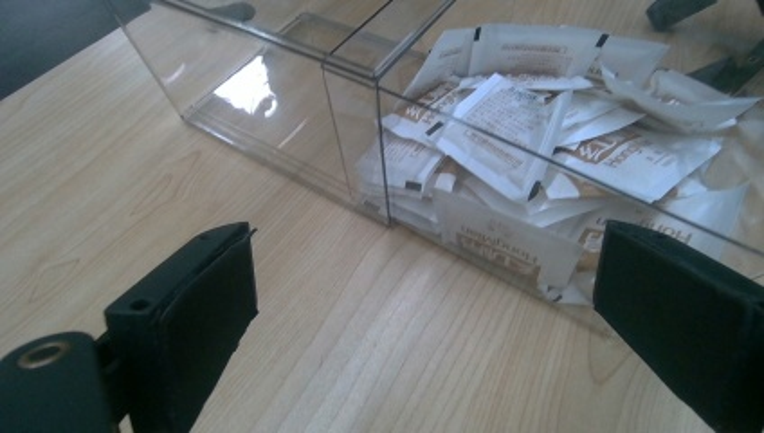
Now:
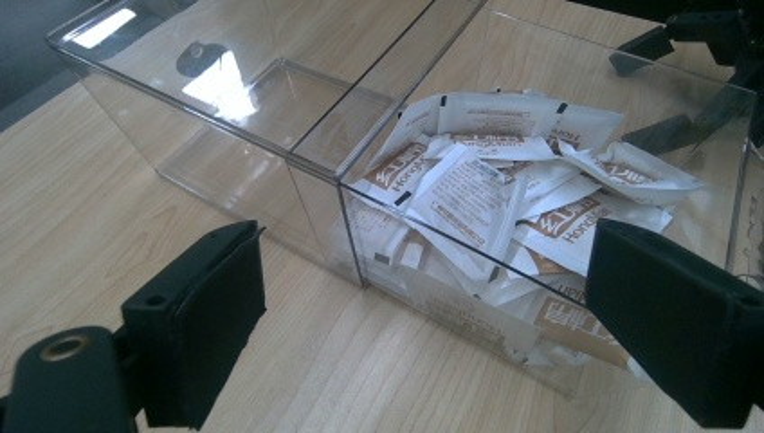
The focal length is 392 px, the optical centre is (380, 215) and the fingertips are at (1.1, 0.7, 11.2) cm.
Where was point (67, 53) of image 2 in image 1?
out of view
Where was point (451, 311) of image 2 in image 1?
[484, 242]
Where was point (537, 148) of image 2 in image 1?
[575, 82]
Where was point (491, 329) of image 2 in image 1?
[526, 258]
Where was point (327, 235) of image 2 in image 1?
[354, 169]
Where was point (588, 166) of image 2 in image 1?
[632, 91]
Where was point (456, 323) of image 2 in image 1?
[488, 258]
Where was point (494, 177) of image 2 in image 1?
[533, 100]
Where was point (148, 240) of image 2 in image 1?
[173, 182]
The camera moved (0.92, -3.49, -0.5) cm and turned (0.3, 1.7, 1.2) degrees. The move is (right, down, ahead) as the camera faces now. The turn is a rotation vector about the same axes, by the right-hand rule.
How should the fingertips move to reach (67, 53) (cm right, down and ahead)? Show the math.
Same point in image 1: out of view, so can't triangulate
Depth by eye ≈ 19.7 cm
Right of the camera ≈ -15.9 cm
Down from the camera ≈ -8.3 cm
Offset = (right, down, depth) − fingertips = (-15.9, -8.3, 19.7) − (1.1, 0.7, 11.2) = (-17.0, -9.0, 8.5) cm
Between the fingers? no
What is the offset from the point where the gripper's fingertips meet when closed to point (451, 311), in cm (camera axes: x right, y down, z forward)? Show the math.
Same point in image 1: (484, 242)
Lens distortion: small
With the camera's turn undone = (484, 242) rotated by (-0.3, -1.7, -1.2) degrees = (472, 242)
Shift in y = 242 − 311 = -69 px
Pixels from centre = 242 − 215 = 27 px
Depth = (focal length × move down − pixels from centre × move ahead) ÷ shift = (392 × (-3.49) − 27 × (-0.5)) ÷ (-69) = (-1368.08 − (-13.5)) ÷ (-69) = -1354.58 ÷ (-69) = 19.6 cm
Right of the camera = (x − centre x) × depth ÷ focal length = (451 − 380) × 19.6 ÷ 392 = 3.6 cm
Down from the camera = (y − centre y) × depth ÷ focal length = (311 − 215) × 19.6 ÷ 392 = 4.8 cm
Offset = (right, down, depth) − fingertips = (3.6, 4.8, 19.6) − (1.1, 0.7, 11.2) = (2.5, 4.1, 8.4) cm
Between the fingers? no
